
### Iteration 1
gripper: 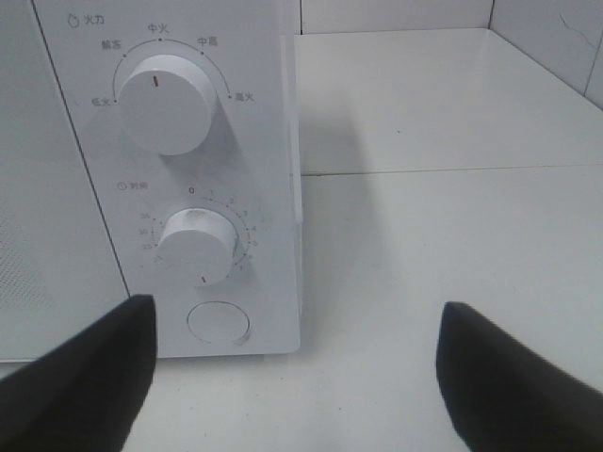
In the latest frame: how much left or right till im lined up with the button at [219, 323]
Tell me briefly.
Looks like 4.5 cm left.
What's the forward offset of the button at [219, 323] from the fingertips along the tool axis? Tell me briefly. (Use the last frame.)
Around 13.1 cm forward.

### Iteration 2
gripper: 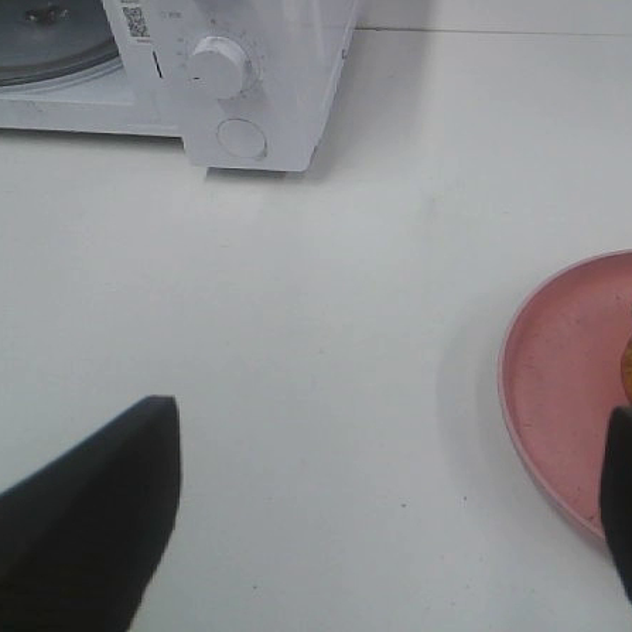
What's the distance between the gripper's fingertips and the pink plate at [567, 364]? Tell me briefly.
31.5 cm, roughly.
